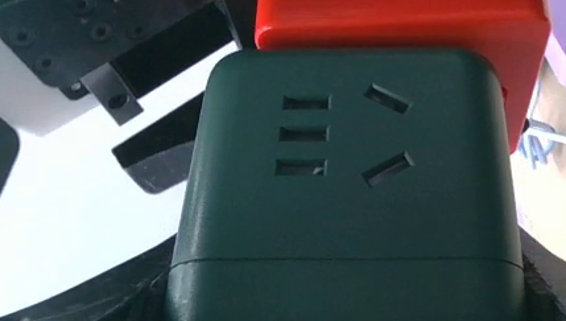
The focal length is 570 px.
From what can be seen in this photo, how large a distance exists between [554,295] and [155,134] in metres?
0.128

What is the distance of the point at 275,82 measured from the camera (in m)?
0.101

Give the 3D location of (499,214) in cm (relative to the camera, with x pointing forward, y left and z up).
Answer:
(8.5, -3.4, -0.9)

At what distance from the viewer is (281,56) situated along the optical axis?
10.4cm

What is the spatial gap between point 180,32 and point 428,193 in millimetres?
120

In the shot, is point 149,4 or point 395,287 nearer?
point 395,287

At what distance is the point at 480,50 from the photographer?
107 millimetres

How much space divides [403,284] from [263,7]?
6.1 centimetres

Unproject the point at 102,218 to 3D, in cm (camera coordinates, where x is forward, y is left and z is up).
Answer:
(87.4, 25.0, -8.1)

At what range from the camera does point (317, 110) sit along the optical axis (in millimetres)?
98

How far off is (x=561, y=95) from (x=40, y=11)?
0.566m

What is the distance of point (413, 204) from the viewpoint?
3.42 inches

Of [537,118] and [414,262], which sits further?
[537,118]

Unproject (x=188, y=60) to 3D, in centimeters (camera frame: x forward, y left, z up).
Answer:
(19.2, 3.0, 3.3)

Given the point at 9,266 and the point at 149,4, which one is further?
the point at 9,266

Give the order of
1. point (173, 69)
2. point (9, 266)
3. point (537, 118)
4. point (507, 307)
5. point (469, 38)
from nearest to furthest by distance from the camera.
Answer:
point (507, 307) < point (469, 38) < point (173, 69) < point (537, 118) < point (9, 266)

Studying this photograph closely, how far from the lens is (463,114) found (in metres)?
0.092

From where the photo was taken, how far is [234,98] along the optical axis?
0.101 metres

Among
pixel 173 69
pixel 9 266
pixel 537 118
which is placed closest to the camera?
pixel 173 69

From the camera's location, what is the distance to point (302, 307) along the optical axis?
0.275 ft

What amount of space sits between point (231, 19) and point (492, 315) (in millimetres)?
124

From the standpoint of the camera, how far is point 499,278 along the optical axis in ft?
0.265
